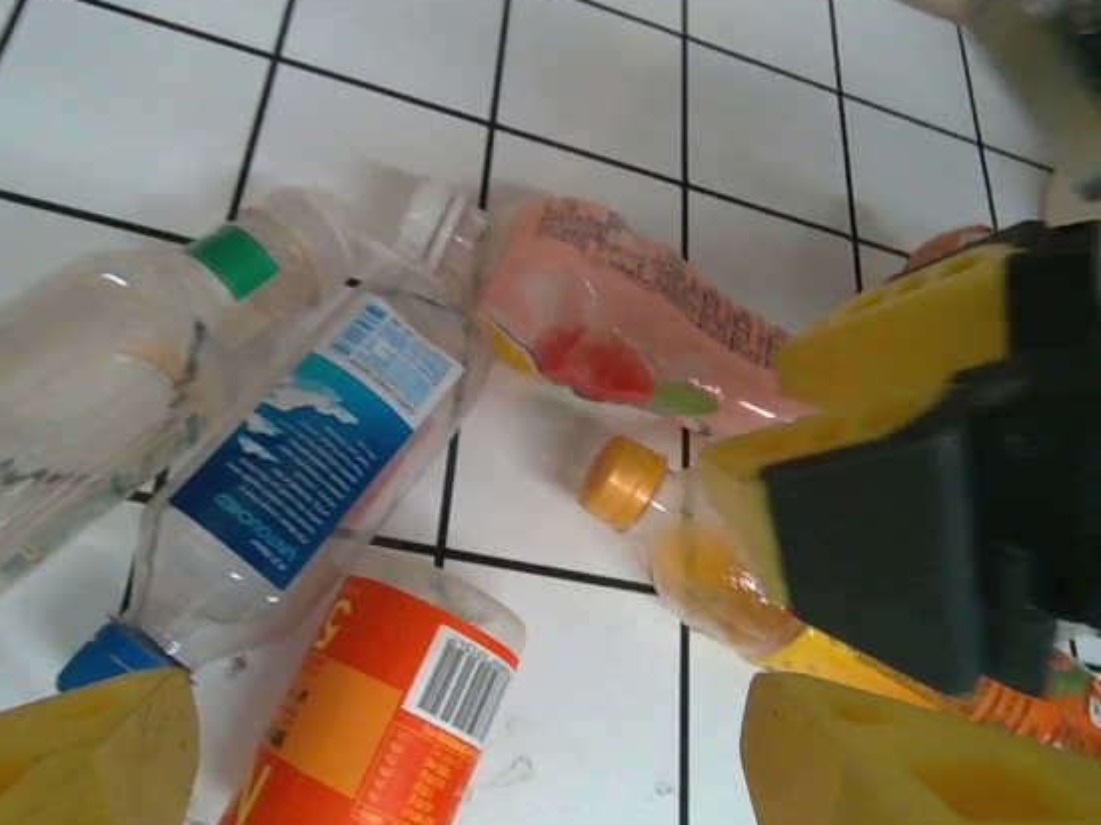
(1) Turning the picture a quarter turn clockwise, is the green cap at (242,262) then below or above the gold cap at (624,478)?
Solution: Above.
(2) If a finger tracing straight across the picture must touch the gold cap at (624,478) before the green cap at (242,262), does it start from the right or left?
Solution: Right.
